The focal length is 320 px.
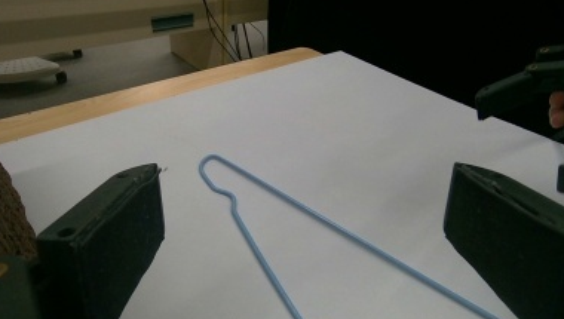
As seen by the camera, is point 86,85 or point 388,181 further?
point 86,85

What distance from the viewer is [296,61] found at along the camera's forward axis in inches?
26.35

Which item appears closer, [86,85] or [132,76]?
[86,85]

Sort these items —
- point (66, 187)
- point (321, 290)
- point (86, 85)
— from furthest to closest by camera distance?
point (86, 85) > point (66, 187) > point (321, 290)

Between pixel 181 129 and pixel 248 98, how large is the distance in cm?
12.7

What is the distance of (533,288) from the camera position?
6.8cm

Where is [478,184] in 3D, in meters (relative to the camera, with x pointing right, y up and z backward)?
(0.049, -0.006, -0.081)

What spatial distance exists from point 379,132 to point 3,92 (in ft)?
5.871

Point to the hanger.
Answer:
[342, 230]

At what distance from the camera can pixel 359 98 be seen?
1.755 ft

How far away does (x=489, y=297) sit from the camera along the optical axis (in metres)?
0.274

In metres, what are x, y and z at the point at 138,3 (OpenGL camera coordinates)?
(-0.602, 0.655, -1.324)

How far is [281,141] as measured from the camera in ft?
1.366

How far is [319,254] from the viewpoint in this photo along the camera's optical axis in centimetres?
28.9

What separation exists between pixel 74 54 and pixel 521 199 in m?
2.265

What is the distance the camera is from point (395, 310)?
25.5 cm

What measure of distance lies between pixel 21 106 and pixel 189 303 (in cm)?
163.6

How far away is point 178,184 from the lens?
1.100 feet
